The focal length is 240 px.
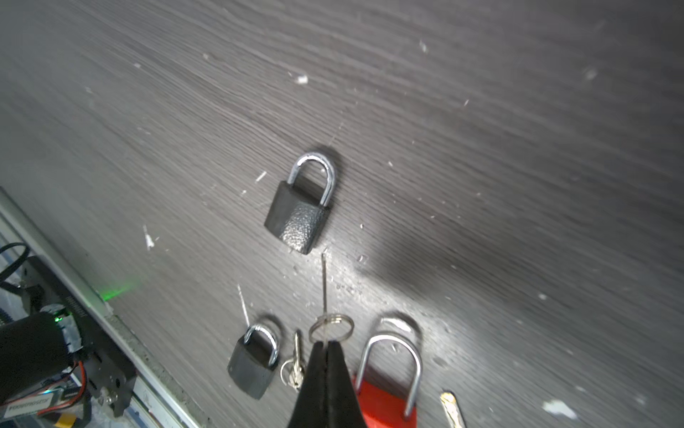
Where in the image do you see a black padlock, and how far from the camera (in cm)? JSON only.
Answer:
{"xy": [301, 207], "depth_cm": 13.0}

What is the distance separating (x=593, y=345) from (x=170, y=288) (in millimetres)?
263

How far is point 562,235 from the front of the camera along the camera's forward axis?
0.10m

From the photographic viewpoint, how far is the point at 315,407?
63 millimetres

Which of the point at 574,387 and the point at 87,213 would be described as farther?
the point at 87,213

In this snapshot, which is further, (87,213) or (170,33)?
(87,213)

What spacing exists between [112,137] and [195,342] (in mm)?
176

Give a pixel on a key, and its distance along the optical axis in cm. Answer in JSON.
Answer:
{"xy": [324, 285], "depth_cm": 14.4}

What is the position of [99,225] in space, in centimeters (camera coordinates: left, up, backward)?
(21.7, -0.8, -22.9)

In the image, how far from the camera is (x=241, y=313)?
0.17m

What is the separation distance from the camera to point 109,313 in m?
0.25

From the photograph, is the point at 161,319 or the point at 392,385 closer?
the point at 392,385

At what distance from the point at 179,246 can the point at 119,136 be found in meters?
0.10

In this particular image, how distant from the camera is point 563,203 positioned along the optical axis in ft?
0.32

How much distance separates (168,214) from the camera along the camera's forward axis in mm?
189

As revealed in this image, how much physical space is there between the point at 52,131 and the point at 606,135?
0.41m

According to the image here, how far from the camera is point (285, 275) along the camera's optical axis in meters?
0.15

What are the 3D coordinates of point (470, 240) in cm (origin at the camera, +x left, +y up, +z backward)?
(-6.7, -1.1, -11.2)

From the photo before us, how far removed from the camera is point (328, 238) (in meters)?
0.14
